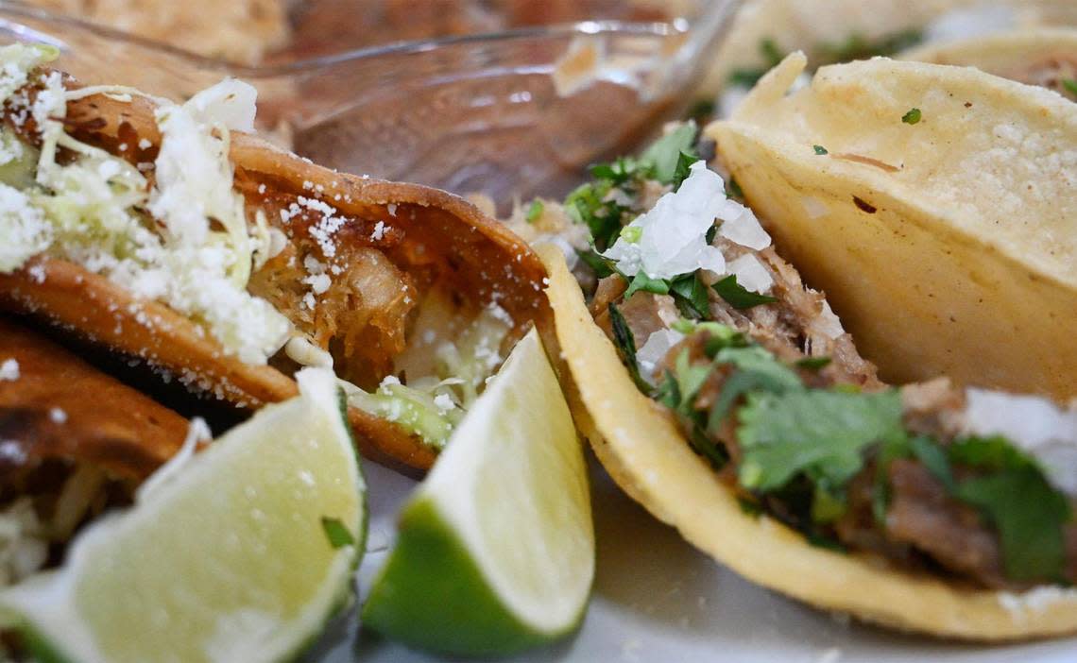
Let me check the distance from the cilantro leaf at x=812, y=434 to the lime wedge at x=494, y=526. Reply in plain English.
They're about 44 mm apart.
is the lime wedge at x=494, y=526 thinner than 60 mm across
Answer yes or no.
yes
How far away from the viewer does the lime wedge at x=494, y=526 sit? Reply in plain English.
Depth: 180 mm.
